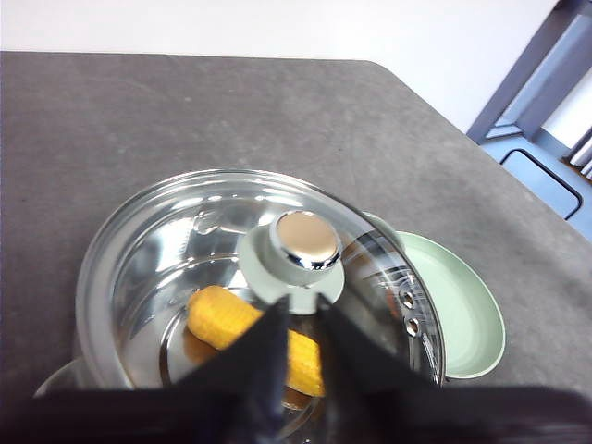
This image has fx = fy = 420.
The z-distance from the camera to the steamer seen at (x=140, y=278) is 30 cm.
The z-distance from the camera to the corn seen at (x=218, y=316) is 33 cm.
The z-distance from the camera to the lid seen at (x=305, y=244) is 25 cm.
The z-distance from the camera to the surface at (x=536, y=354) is 52 cm.
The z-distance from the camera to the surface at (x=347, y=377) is 8 cm.
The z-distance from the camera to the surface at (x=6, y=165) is 46 cm.
